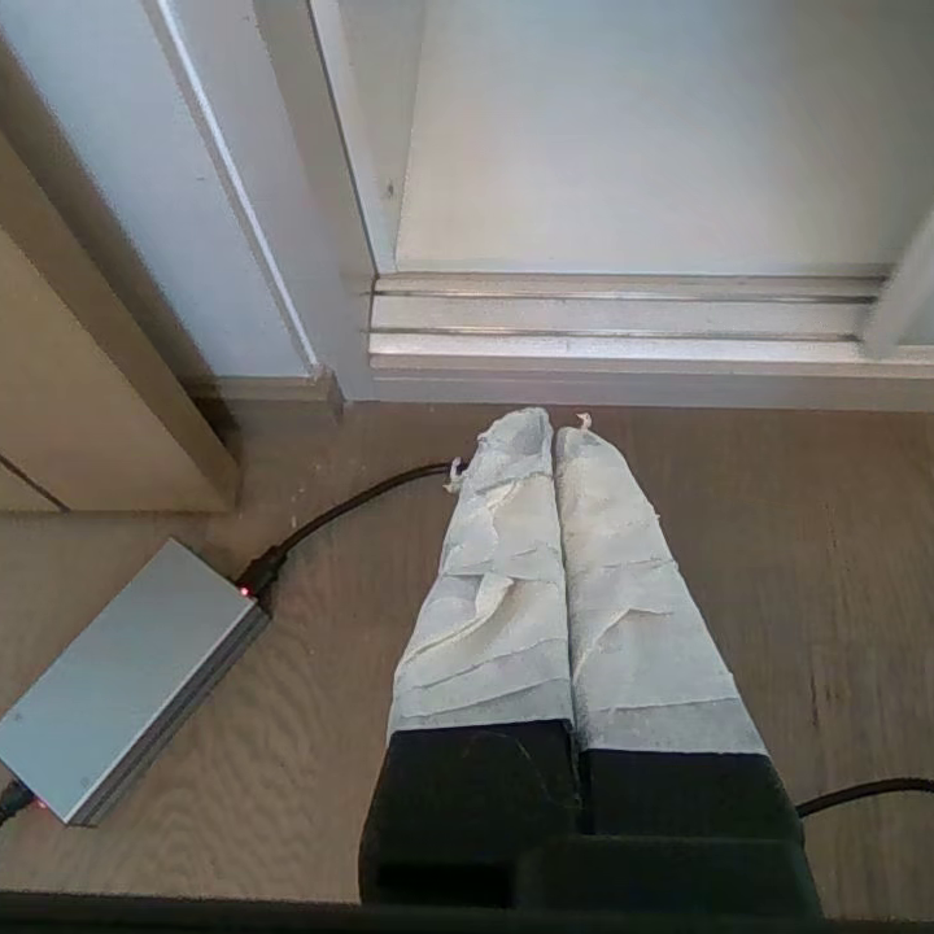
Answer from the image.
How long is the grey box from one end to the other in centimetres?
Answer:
I'd say 21.0 centimeters.
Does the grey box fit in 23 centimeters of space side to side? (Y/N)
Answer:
Y
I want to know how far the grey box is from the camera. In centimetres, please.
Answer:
Maybe 65.1 centimeters.
